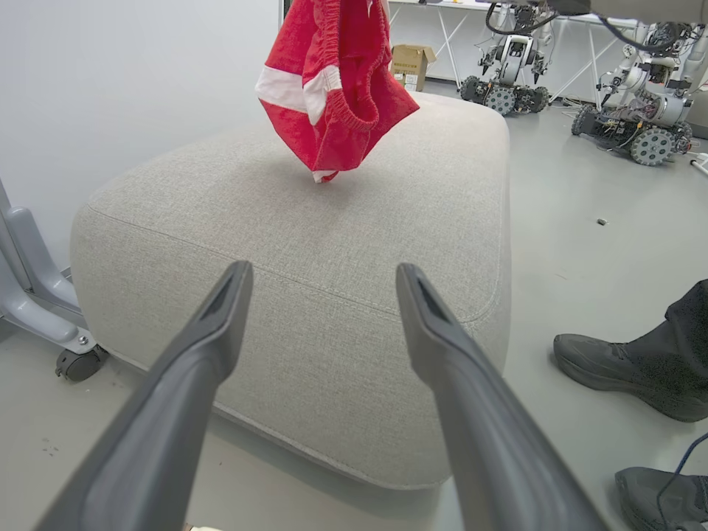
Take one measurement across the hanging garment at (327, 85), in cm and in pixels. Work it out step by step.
True size ≈ 13.4 cm
Edge pixels: (263, 105), (389, 67)
Size in pixels = √((389 − 263)² + (105 − 67)²) = 132 px
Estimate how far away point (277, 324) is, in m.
0.351
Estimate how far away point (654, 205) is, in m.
1.449
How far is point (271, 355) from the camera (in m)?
0.363
